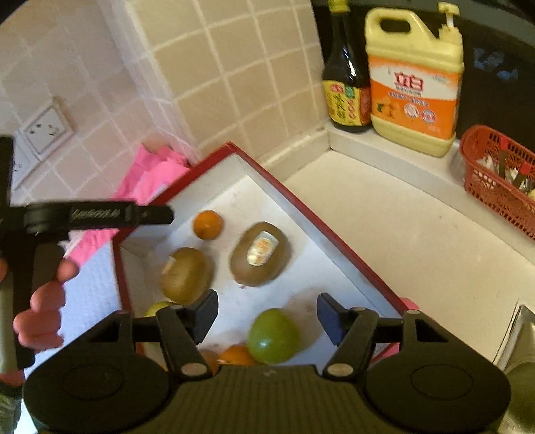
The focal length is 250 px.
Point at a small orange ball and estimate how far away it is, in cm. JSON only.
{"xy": [209, 222], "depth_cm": 30.4}
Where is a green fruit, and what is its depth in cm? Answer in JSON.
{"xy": [274, 341], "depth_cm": 18.9}
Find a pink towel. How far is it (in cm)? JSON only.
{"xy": [151, 174], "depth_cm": 41.5}
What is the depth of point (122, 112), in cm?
36.1
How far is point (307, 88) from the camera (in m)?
0.360
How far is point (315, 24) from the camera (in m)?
0.289
